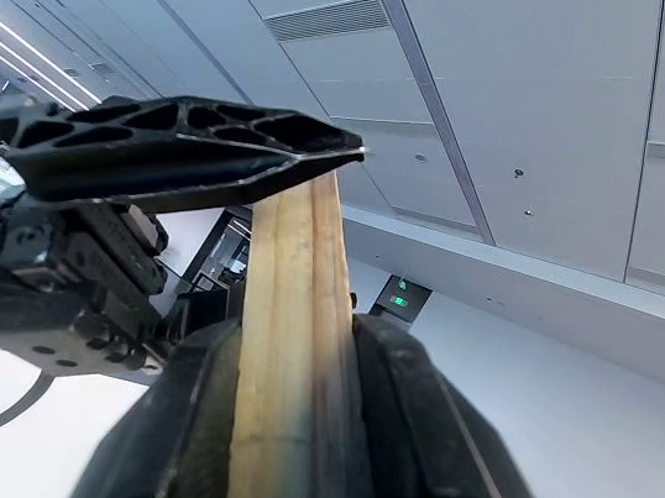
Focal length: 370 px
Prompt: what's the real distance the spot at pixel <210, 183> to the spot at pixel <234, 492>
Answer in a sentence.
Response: The spot at pixel <234, 492> lies at a distance from the spot at pixel <210, 183> of about 67 millimetres.

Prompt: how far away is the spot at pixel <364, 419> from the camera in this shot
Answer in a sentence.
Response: The distance between the camera and the spot at pixel <364, 419> comes out to 73 millimetres.

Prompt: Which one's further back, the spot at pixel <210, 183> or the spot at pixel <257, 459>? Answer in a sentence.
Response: Ranking the spot at pixel <210, 183> and the spot at pixel <257, 459> by depth, the farther comes out as the spot at pixel <210, 183>.

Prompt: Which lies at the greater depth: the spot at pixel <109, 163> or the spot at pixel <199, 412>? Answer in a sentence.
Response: In this photo, of the spot at pixel <109, 163> and the spot at pixel <199, 412>, the more distant one is the spot at pixel <109, 163>.

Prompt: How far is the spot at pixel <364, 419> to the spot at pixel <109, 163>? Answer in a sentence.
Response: The real-world distance between the spot at pixel <364, 419> and the spot at pixel <109, 163> is approximately 78 millimetres.

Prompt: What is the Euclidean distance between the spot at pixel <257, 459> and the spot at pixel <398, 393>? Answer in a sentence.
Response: Between the spot at pixel <257, 459> and the spot at pixel <398, 393>, the distance is 30 millimetres.

